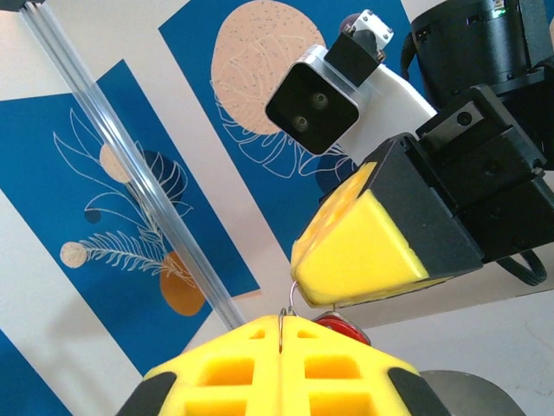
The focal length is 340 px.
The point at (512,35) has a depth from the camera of 182 mm.
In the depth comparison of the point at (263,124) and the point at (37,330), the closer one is the point at (37,330).
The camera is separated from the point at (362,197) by 114 mm.
